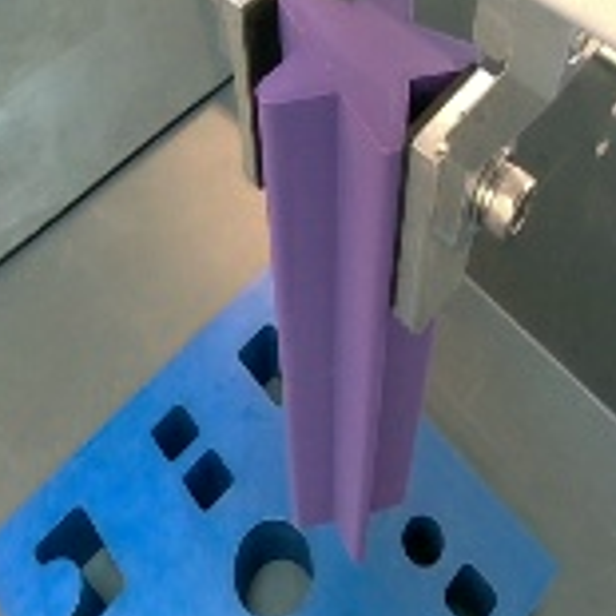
For this image, is the camera closer to the spot at pixel [335, 248] or not, when compared with the spot at pixel [1, 395]? Answer yes or no.

Yes.

depth of the spot at pixel [506, 459]

41.0 cm.

Can you tell me which is farther away, the spot at pixel [53, 284] or the spot at pixel [486, 149]?

The spot at pixel [53, 284].

Could you estimate how far the spot at pixel [288, 97] is from the camera?

12.4 cm.

Let me know the depth of the spot at pixel [172, 375].

39.1 cm.

The spot at pixel [1, 395] is how far from the spot at pixel [486, 149]?

42.4 cm.

Distance between the spot at pixel [172, 375] and the spot at pixel [53, 284] please

15.8 cm.

